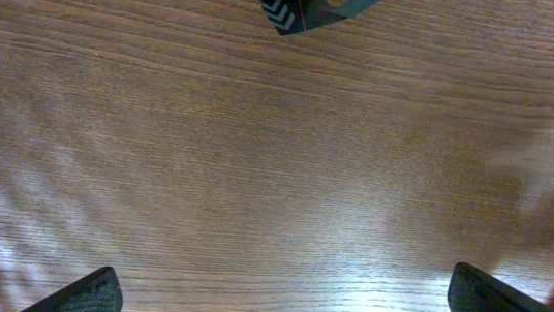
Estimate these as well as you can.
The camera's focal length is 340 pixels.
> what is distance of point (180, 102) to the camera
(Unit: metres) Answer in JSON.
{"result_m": 0.208}
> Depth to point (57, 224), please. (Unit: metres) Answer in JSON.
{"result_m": 0.229}
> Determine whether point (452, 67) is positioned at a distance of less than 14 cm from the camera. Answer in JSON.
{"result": false}
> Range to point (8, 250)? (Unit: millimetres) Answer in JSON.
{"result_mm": 233}
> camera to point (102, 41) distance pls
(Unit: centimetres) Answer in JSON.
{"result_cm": 19.6}
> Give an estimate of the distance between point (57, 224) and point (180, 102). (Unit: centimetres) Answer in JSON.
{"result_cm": 12.2}
